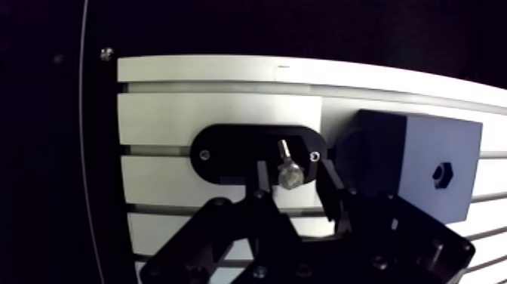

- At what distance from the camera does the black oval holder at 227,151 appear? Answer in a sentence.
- I'd estimate 0.209 meters.
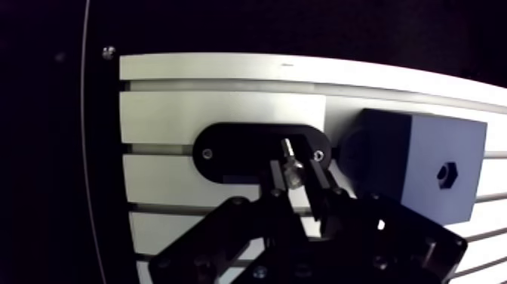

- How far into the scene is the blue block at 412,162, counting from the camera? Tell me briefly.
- Maybe 0.152 meters.
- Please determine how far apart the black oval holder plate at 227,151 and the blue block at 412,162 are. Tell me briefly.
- About 0.126 meters apart.
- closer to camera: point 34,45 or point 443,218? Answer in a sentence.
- Point 443,218 is closest.
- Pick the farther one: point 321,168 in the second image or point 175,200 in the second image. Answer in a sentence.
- Point 175,200 in the second image lies farther out.
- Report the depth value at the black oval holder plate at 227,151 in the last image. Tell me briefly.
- 0.208 meters.
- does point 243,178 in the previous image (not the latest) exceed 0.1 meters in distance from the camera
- Yes.
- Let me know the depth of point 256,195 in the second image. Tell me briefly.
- Maybe 0.226 meters.
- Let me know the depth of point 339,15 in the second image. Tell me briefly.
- 0.205 meters, roughly.
